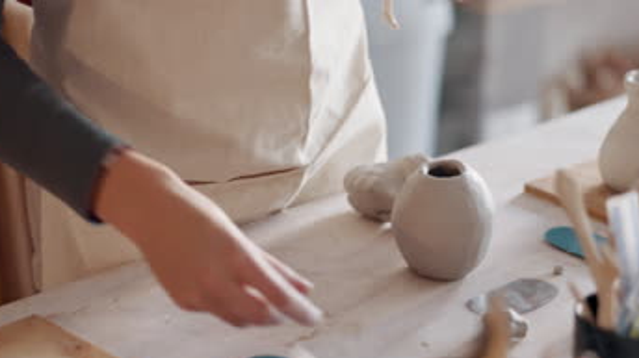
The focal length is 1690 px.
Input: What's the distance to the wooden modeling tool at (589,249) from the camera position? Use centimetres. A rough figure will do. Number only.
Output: 122
